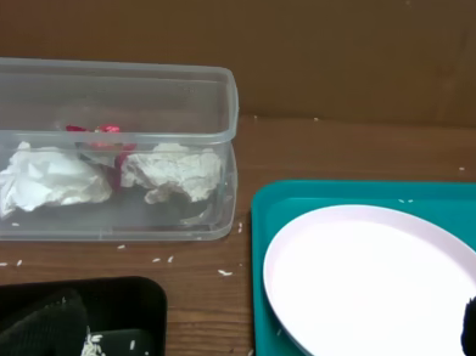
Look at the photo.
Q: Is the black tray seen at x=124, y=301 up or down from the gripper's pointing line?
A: Down.
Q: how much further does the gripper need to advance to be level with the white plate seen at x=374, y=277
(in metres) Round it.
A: About 0.18 metres.
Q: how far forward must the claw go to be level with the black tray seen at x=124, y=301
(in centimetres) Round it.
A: About 12 centimetres.
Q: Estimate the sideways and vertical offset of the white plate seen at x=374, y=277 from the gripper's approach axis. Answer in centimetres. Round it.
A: Right: 8 centimetres / down: 15 centimetres.
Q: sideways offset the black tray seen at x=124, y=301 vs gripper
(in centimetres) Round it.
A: Left: 10 centimetres.
